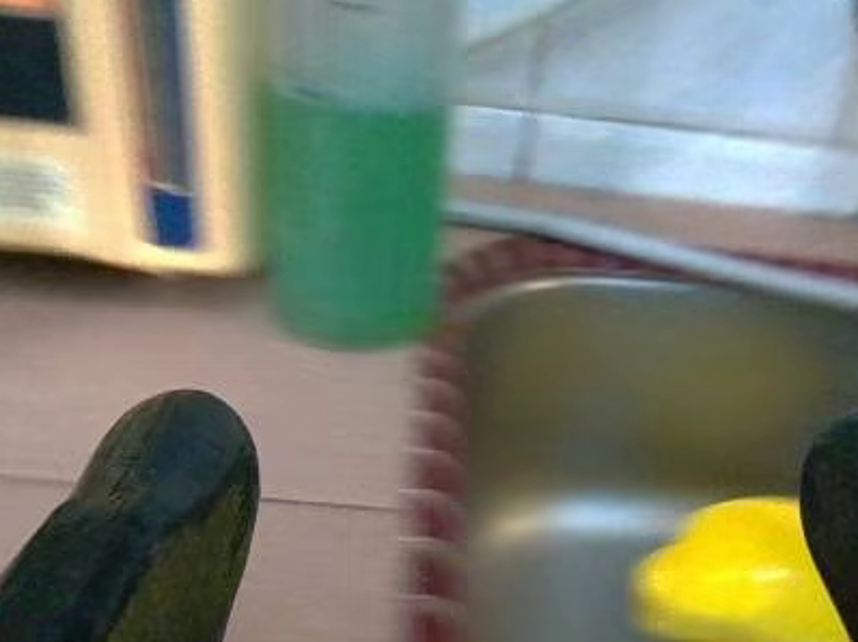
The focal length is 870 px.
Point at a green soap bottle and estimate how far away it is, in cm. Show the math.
Position in the image: (354, 134)
Endpoints: (266, 123), (449, 123)
Size in the image = 449 - 266 = 183 px
Real size ~ 5.5 cm
Depth = focal length * real size / size in the image = 870 * 5.5 / 183 = 26.1 cm
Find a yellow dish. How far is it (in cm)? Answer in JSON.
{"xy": [751, 599], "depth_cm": 36.7}
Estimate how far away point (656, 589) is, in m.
0.371
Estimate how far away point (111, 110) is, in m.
0.253
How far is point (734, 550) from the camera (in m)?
0.397
